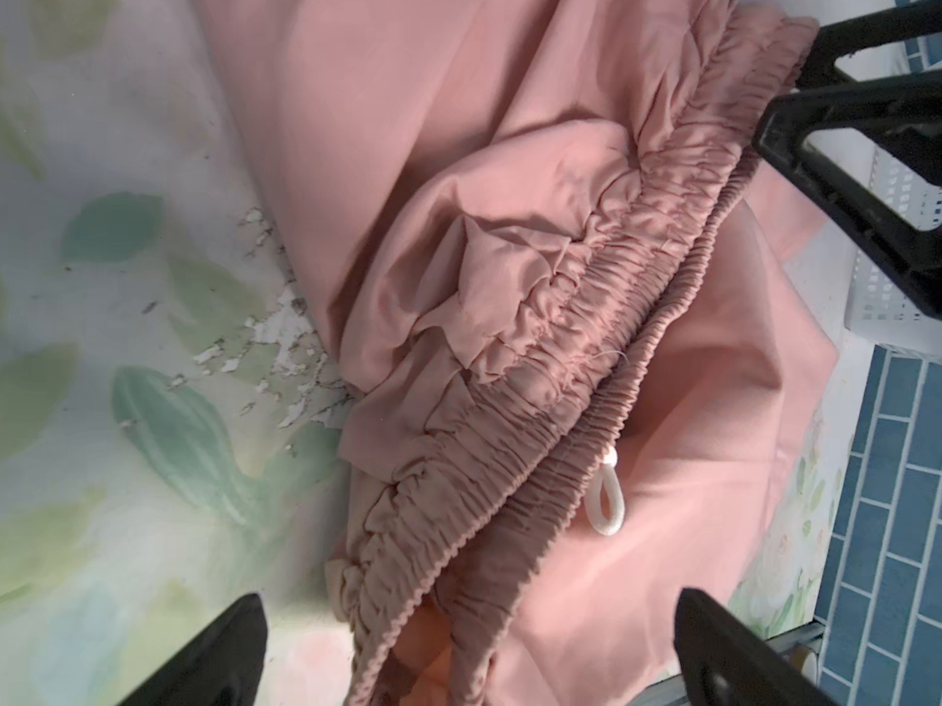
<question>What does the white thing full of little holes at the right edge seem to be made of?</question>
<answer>It looks like it is made of plastic.</answer>
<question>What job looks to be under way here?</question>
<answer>A pink garment seems to be being handled or spread out on a table-like surface.</answer>
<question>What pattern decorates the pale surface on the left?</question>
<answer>Soft green and bluish leaves</answer>
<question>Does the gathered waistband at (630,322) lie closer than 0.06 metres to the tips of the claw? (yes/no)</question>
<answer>No.</answer>
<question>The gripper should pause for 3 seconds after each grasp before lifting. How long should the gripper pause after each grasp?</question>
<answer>It should pause for 3 seconds.</answer>
